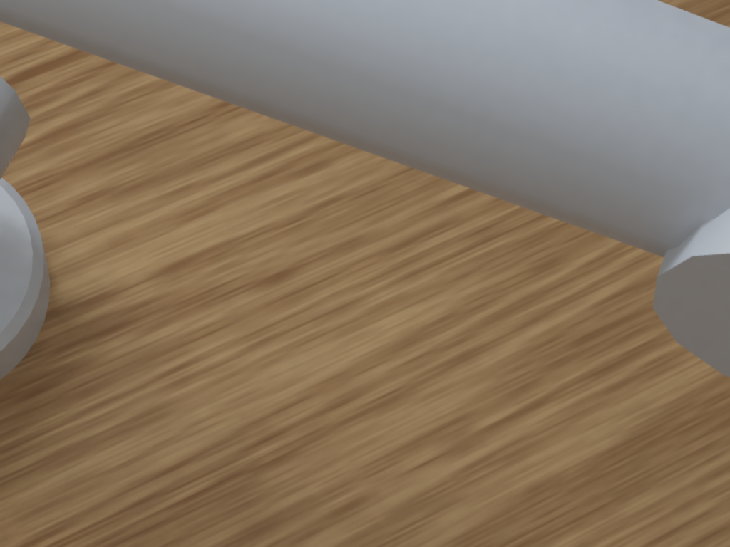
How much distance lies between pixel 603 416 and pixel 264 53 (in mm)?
335

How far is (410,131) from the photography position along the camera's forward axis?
0.343 m

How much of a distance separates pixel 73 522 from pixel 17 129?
0.536ft

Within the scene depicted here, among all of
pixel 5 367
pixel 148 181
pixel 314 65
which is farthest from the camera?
pixel 148 181

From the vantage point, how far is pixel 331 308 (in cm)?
62.9

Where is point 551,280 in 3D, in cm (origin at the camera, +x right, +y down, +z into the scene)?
(8.1, 0.3, 64.5)

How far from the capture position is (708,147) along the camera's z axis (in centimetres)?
34.0

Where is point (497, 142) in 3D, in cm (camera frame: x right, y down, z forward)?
(3.0, -3.0, 34.1)

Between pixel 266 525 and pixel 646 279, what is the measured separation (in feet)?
0.651

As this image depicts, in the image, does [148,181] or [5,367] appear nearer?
[5,367]

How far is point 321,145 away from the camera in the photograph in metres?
0.658

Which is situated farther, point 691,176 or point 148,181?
point 148,181

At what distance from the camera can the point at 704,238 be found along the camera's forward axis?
1.133ft

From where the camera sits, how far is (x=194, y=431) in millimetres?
603

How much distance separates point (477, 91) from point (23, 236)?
302mm

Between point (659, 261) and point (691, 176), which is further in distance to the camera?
point (659, 261)

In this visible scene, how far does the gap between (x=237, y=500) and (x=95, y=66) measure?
0.207 m

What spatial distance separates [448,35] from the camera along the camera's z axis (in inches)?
13.06

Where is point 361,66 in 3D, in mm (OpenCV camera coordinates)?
(-1, -46, 333)

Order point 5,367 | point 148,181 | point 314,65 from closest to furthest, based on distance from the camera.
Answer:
point 314,65 → point 5,367 → point 148,181

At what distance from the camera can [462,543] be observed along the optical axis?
59.7 centimetres

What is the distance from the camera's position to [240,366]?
0.615 metres
